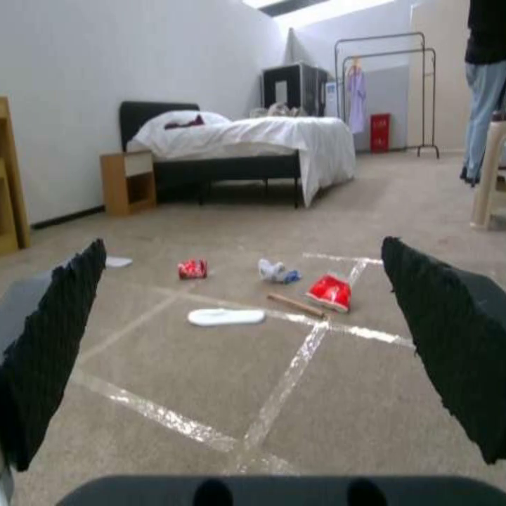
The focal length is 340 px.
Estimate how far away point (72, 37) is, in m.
3.202
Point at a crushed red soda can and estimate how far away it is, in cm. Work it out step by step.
Pixel: (192, 269)
Endpoints: (178, 270), (207, 268)
Apparent size = √((207 − 178)² + (270 − 268)²) = 29 px
Actual size ≈ 13.3 cm
Distance = focal length × actual size / apparent size = 340 × 13.3 / 29 = 155.9 cm
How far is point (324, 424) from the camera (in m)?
0.747
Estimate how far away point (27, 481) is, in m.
0.690
